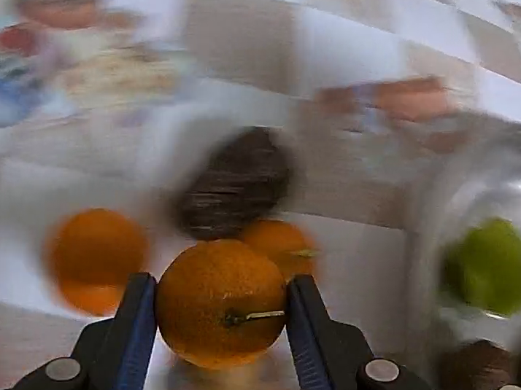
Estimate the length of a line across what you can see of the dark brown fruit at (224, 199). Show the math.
Physical span ≈ 5.3 cm
Endpoints: (188, 236), (281, 144)
Span in the image = √((281 - 188)² + (236 - 144)²) = 131 px
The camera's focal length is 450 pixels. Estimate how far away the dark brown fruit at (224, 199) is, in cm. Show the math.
Depth = focal length × physical span / span in the image = 450 × 5.3 / 131 = 18.2 cm
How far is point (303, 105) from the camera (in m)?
0.226
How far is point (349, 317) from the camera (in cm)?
18.9
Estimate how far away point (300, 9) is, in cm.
24.8
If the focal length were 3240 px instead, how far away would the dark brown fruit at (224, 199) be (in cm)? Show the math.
Depth = focal length × physical span / span in the image = 3240 × 5.3 / 131 = 131.1 cm
